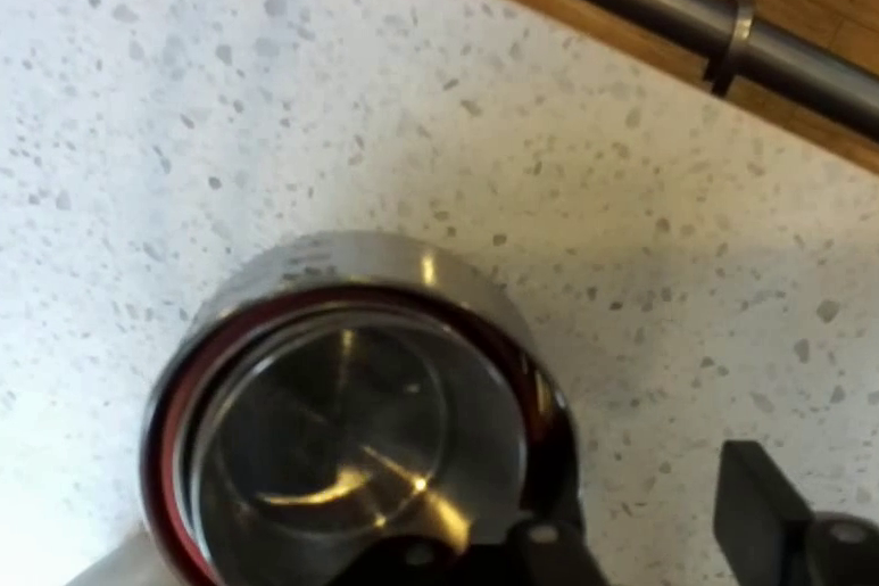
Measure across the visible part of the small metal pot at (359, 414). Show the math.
Real size ≈ 7.3 cm
Opposite edges: (142, 488), (532, 345)
Apparent size = √((532 − 142)² + (488 − 345)²) = 415 px
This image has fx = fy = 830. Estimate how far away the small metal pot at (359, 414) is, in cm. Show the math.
Depth = focal length × real size / apparent size = 830 × 7.3 / 415 = 14.6 cm
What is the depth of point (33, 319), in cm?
21.4
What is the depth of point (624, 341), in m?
0.197
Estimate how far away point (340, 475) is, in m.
0.161
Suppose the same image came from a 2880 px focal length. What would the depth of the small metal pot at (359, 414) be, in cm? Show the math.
Depth = focal length × real size / apparent size = 2880 × 7.3 / 415 = 50.7 cm
